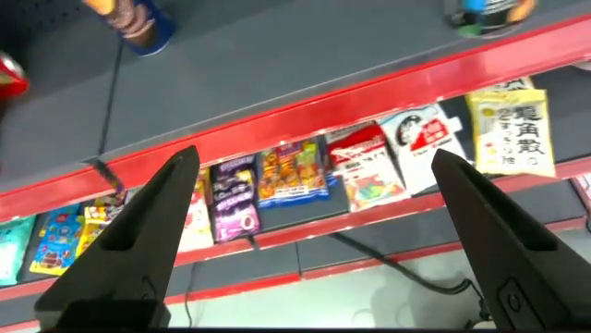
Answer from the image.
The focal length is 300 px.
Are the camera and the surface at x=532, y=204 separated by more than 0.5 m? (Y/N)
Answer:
Y
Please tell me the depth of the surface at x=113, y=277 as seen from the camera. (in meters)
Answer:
around 0.070 m
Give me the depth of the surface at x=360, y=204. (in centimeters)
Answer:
around 64.9 cm
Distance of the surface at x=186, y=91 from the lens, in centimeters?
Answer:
around 34.4 cm
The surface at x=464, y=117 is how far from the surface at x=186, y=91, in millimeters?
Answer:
around 588 mm
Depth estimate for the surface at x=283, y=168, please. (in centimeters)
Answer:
around 70.4 cm
